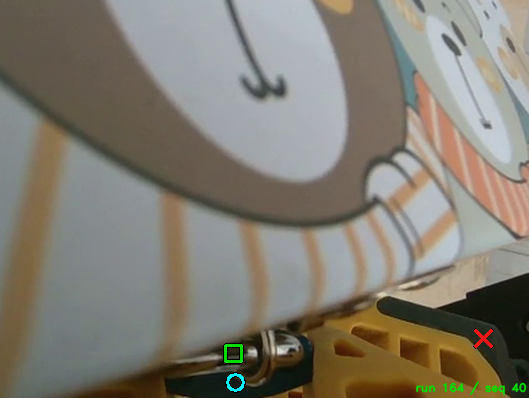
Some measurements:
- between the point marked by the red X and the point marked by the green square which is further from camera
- the point marked by the red X
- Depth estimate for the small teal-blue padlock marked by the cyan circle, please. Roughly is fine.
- 7 cm
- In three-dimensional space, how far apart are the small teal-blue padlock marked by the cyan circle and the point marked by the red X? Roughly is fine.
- 9 cm
